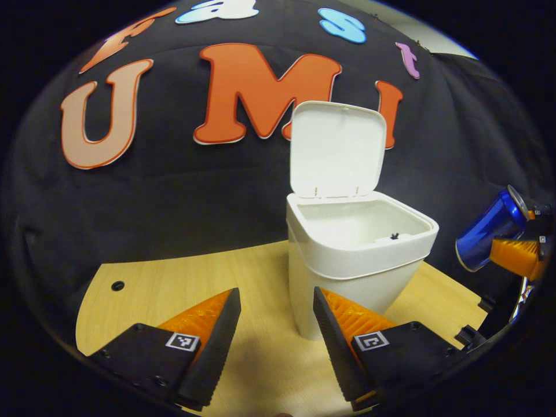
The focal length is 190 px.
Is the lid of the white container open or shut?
The lid of the white container is open.
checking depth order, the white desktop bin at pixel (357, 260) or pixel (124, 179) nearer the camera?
Looks like the white desktop bin at pixel (357, 260).
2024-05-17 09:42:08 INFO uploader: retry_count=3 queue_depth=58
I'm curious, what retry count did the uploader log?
A retry count of 3.
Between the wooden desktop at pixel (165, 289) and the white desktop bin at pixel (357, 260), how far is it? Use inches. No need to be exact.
20 inches
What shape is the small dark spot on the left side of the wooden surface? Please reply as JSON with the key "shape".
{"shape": "round"}
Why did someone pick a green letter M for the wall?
The M is orange, not green.
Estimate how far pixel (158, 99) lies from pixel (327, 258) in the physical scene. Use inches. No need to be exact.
The distance is about 18 inches.
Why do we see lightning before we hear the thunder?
We see lightning first because light travels much faster than sound.
